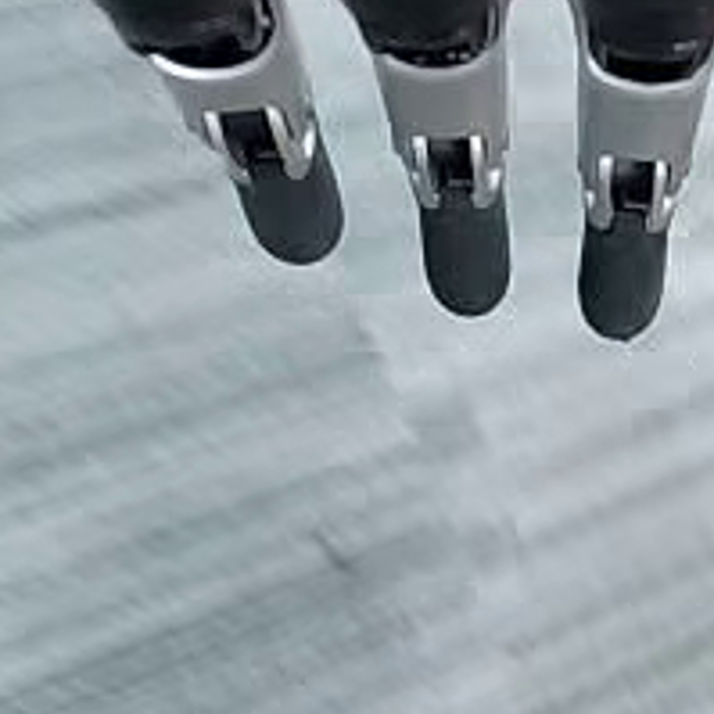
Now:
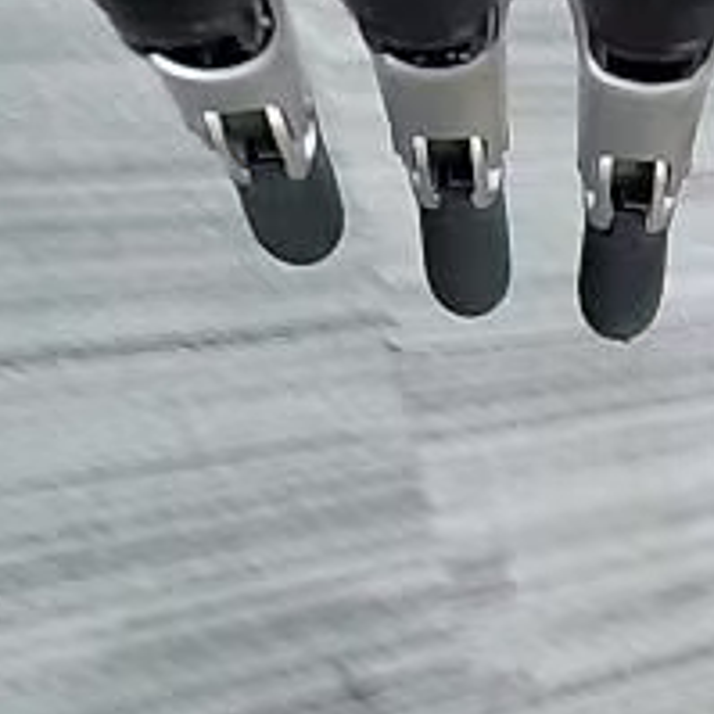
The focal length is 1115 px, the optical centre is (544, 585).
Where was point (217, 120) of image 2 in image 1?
on the gripper
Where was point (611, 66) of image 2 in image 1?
on the gripper
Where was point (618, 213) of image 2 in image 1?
on the gripper
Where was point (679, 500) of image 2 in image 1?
hidden
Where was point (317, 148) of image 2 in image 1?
on the gripper
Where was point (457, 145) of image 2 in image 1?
on the gripper
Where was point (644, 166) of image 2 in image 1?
on the gripper
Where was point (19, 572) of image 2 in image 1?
out of view
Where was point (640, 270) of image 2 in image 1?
on the gripper
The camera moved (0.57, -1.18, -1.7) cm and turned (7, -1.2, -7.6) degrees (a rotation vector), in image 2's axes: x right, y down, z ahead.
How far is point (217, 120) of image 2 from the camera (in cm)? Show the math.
Match in image 1: it moves with the camera, so can't triangulate
Estimated depth ≈ 14.0 cm
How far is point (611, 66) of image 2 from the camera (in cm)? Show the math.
Match in image 1: it moves with the camera, so can't triangulate
Estimated depth ≈ 13.7 cm
